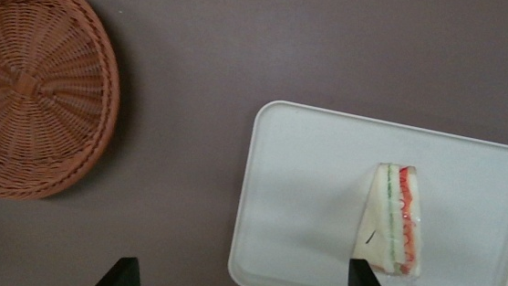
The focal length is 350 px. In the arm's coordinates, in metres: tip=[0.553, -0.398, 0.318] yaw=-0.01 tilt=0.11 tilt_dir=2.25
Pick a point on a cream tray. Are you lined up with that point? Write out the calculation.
Cream tray: at (298, 189)
Spot straight below the gripper: (279, 167)
Gap right in the picture ≈ 0.026 m
Gap up in the picture ≈ -0.030 m
Picture right, in the arm's axes = (cos(yaw), sin(yaw)) = (cos(-0.01), sin(-0.01)) = (1.000, -0.010)
Picture up, in the arm's axes = (-sin(yaw), cos(yaw)) = (0.010, 1.000)
Move = gap right × picture right + gap up × picture up = 0.026 × (1.000, -0.010) + (-0.030) × (0.010, 1.000) = (0.026, -0.030) m
New position = tip + move = (0.553, -0.398) + (0.026, -0.030) = (0.579, -0.428) m
Distance to move = √(0.026² + (-0.030)²) = 0.040 m
Lined up (within 0.02 m)? 0.040 ≥ 0.02, so no
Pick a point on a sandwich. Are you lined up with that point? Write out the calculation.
Sandwich: at (396, 220)
Spot straight below the gripper: (279, 167)
Gap right in the picture ≈ 0.150 m
Gap up in the picture ≈ -0.065 m
Picture right, in the arm's axes = (cos(yaw), sin(yaw)) = (cos(-0.01), sin(-0.01)) = (1.000, -0.010)
Picture up, in the arm's axes = (-sin(yaw), cos(yaw)) = (0.010, 1.000)
Move = gap right × picture right + gap up × picture up = 0.150 × (1.000, -0.010) + (-0.065) × (0.010, 1.000) = (0.149, -0.067) m
New position = tip + move = (0.553, -0.398) + (0.149, -0.067) = (0.702, -0.465) m
Distance to move = √(0.149² + (-0.067)²) = 0.163 m
Lined up (within 0.02 m)? 0.163 ≥ 0.02, so no
